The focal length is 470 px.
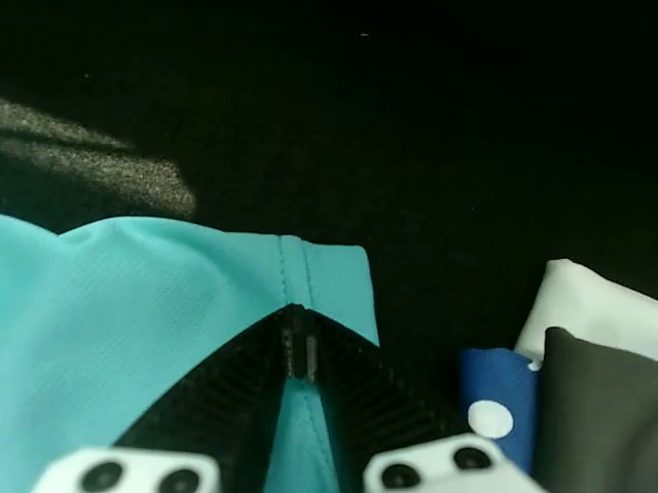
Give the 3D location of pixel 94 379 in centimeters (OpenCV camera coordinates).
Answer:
(-6.0, 3.6, 12.3)

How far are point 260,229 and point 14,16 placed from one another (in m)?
0.106

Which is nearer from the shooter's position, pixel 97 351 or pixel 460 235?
pixel 97 351

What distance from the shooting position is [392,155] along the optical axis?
163 mm

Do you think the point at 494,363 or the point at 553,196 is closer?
the point at 494,363

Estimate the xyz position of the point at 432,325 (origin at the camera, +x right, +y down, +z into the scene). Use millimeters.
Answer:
(37, 29, 162)

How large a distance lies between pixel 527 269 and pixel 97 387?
0.463 ft

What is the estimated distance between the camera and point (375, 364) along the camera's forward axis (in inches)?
4.15

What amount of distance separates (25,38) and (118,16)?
31 millimetres

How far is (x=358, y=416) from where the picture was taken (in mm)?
90

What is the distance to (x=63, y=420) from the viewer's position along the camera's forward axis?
0.392 ft

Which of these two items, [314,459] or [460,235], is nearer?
[314,459]

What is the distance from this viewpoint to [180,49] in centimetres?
15.8

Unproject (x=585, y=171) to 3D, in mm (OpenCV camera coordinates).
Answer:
(94, -26, 170)

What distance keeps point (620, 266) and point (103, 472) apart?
0.566 feet

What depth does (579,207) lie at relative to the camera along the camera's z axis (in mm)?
169

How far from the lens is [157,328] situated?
0.419 ft

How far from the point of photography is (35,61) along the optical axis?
6.00 inches

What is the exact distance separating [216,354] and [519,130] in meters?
0.130

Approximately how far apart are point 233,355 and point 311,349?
22 millimetres

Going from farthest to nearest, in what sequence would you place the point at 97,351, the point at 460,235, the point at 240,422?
1. the point at 460,235
2. the point at 97,351
3. the point at 240,422

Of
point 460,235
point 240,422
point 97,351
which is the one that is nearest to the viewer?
point 240,422

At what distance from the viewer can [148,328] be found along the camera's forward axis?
12.7 cm
